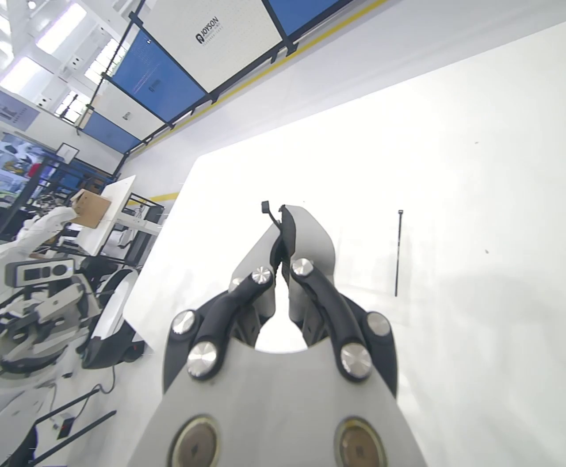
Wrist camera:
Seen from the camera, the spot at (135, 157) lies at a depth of 402 centimetres.
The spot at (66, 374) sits 237 centimetres from the camera.
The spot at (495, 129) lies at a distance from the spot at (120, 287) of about 220 centimetres.
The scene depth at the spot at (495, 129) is 24 centimetres.
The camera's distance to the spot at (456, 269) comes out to 21 centimetres.
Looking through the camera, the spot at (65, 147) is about 360 centimetres away.
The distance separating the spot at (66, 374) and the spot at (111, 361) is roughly 190 centimetres.
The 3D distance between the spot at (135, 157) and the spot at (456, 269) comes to 521 centimetres.
